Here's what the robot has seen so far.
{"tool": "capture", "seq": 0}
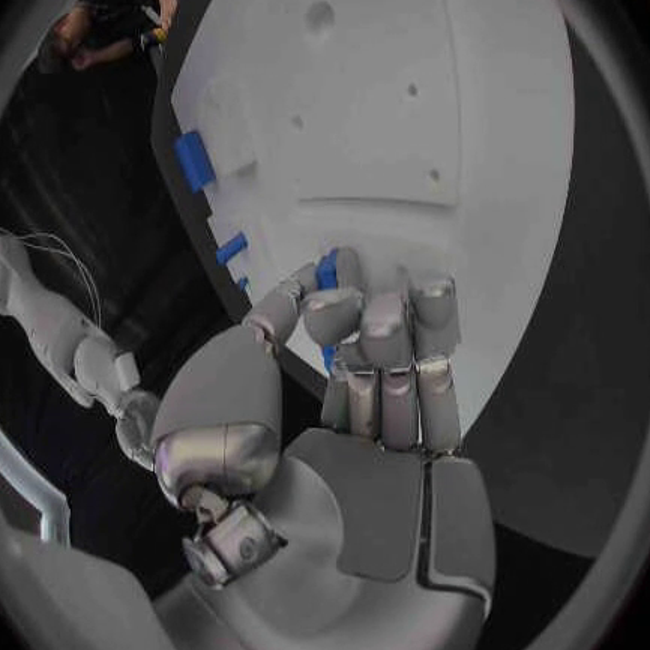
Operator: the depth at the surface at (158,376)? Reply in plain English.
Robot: Its depth is about 1.091 metres.
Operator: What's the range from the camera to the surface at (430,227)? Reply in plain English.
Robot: The camera is 0.094 metres from the surface at (430,227).
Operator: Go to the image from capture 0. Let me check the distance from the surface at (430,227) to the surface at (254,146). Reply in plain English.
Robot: About 0.146 metres, straight-line.
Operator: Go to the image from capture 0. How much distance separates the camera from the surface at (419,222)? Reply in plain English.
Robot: Roughly 0.097 metres from the viewpoint.
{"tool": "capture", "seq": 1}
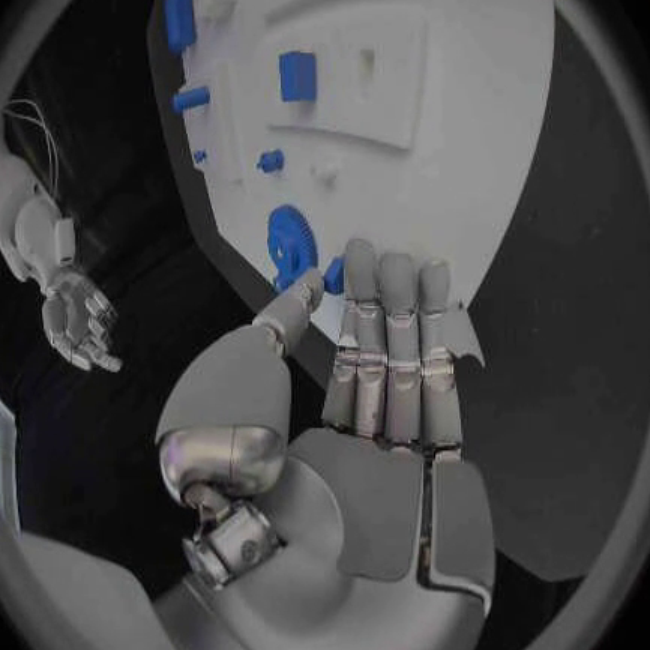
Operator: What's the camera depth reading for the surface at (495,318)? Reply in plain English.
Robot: Its depth is about 0.095 metres.
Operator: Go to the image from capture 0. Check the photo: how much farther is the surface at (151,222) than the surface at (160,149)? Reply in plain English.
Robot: Approximately 0.391 metres.
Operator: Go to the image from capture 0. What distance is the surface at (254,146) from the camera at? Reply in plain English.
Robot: Roughly 0.140 metres.
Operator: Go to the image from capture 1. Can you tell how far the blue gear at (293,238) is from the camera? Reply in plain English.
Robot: Around 0.156 metres.
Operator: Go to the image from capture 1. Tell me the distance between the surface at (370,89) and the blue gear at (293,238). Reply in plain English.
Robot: Roughly 0.103 metres.
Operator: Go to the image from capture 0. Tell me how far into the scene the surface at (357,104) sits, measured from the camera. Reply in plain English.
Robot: 0.074 metres, roughly.
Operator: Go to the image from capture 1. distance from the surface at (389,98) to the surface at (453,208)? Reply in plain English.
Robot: approx 0.050 metres
